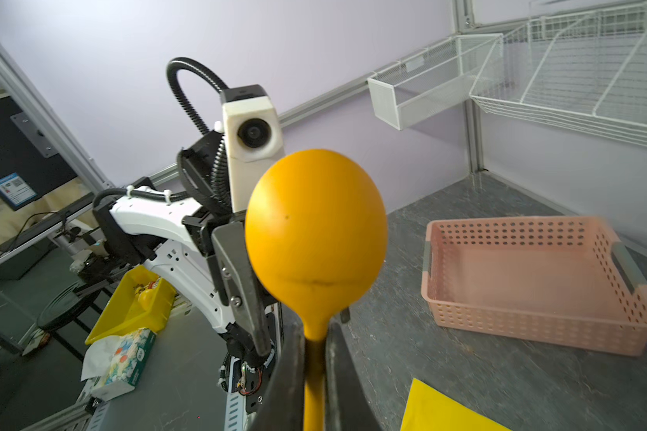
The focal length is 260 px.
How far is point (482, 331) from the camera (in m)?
0.47
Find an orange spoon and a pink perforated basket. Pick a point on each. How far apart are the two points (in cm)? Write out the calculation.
Orange spoon: pixel (315, 226), depth ~ 6.9 cm
Pink perforated basket: pixel (534, 272), depth ~ 51.9 cm
Difference in the image plane ~ 46.3 cm
Depth difference = 51.9 - 6.9 = 45.0 cm
Distance = sqrt(difference in the image plane**2 + depth difference**2) = sqrt(46.3**2 + 45.0**2) = 64.6 cm
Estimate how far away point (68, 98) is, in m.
0.61
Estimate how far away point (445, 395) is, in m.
0.42
